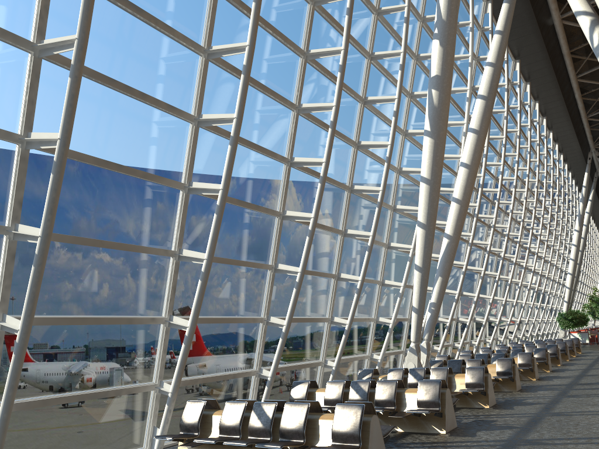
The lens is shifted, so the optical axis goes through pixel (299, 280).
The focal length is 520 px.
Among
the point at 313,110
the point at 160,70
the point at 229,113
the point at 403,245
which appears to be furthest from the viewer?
the point at 403,245

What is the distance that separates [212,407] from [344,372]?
6568 millimetres

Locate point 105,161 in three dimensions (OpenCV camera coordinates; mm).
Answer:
(-2715, -1659, 7199)

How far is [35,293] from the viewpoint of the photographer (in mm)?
5954

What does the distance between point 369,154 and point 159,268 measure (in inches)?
288

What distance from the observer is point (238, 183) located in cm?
966

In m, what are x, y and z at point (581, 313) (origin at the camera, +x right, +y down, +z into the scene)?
(22.66, 2.67, 41.41)

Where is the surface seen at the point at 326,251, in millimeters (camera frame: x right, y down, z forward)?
(665, -704, 12604)

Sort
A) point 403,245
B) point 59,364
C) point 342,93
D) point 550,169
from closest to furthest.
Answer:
point 59,364 → point 342,93 → point 403,245 → point 550,169

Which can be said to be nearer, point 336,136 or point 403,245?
point 336,136

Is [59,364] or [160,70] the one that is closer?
[59,364]

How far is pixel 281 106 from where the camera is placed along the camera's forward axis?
408 inches

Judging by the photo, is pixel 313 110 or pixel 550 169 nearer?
pixel 313 110

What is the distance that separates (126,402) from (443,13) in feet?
36.4

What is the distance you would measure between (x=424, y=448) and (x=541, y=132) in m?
29.5

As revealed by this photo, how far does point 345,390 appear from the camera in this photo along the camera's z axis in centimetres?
1003

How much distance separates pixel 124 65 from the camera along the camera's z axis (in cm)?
734

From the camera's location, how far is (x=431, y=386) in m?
8.99

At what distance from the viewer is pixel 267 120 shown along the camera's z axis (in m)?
10.1

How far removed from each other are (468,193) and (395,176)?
87.6 inches

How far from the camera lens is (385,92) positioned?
1398cm

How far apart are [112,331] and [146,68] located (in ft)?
13.0

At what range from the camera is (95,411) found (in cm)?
773
